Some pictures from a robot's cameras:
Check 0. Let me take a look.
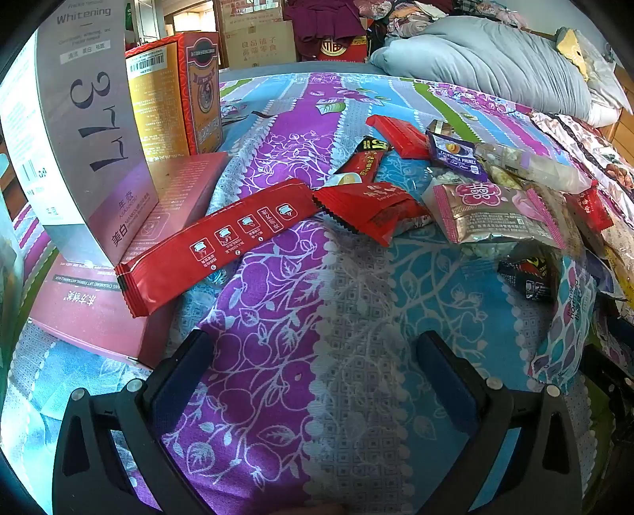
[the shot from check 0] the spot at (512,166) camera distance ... 0.133 metres
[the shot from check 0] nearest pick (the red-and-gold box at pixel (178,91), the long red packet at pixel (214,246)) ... The long red packet
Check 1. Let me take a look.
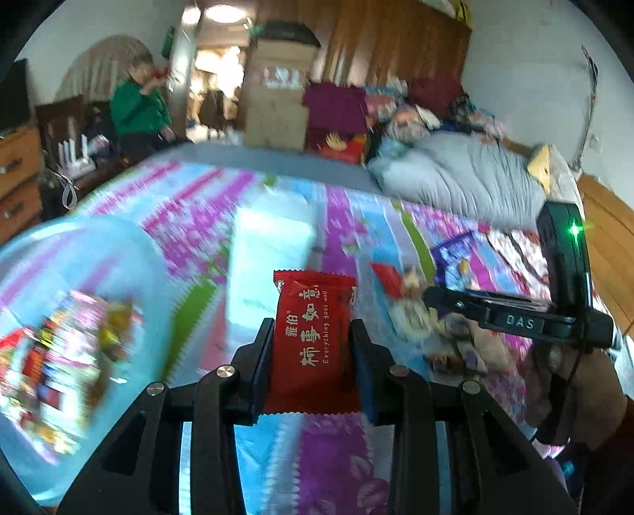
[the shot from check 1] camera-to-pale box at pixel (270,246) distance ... 0.195 metres
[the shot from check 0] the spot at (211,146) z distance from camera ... 0.208 metres
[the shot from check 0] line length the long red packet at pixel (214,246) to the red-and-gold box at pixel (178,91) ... 0.142 metres
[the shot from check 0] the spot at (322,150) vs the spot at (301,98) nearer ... The spot at (322,150)
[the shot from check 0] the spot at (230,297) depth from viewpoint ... 0.107 metres
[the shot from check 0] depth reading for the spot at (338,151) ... 0.198 metres
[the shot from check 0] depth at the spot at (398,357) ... 0.094 metres
